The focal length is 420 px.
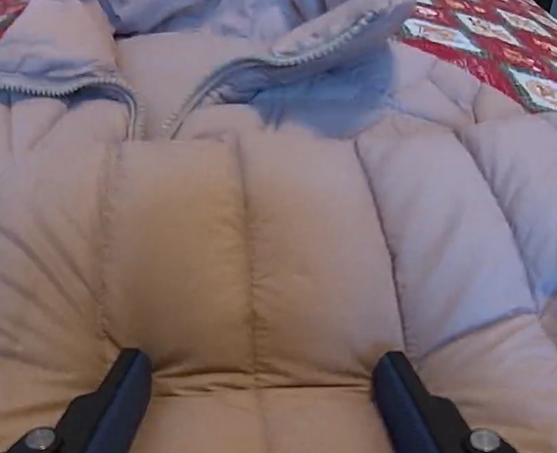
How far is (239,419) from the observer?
0.090 m

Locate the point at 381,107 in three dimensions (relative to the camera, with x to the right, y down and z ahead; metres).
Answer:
(0.053, -0.061, 0.201)

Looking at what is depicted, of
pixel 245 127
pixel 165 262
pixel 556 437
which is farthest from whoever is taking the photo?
pixel 245 127

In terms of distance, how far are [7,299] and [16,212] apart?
0.039 m

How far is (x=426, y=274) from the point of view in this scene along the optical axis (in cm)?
11.7

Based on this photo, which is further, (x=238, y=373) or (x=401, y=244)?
(x=401, y=244)

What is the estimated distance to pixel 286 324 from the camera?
4.28 inches

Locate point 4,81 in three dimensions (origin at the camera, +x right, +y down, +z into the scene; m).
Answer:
(-0.155, -0.086, 0.187)

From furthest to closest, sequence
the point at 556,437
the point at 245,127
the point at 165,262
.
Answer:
the point at 245,127, the point at 165,262, the point at 556,437

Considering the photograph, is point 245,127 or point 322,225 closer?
point 322,225

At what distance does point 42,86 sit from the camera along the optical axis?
0.193 meters

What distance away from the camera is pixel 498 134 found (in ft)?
0.502

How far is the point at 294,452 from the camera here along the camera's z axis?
0.082 metres

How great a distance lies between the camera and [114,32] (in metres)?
0.266

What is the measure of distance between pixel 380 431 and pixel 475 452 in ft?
0.091

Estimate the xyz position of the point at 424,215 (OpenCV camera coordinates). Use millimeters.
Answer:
(48, -4, 132)

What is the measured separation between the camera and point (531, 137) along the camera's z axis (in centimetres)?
14.8

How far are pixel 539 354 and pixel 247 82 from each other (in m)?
0.170

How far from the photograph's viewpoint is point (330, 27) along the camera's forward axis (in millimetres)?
182

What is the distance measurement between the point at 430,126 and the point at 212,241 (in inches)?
5.13

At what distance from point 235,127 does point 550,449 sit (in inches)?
6.67

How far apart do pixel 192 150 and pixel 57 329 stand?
0.080 meters

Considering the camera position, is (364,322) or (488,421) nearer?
(488,421)
